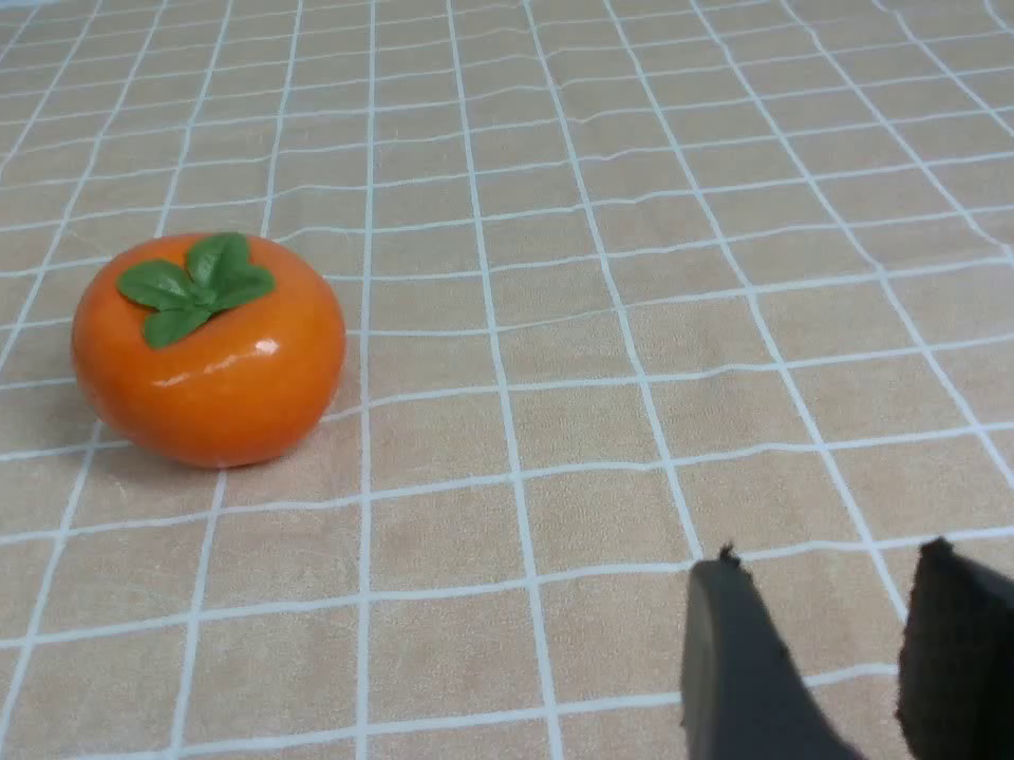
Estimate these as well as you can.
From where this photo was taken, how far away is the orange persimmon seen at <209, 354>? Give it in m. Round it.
0.28 m
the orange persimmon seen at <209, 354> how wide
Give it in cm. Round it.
8 cm
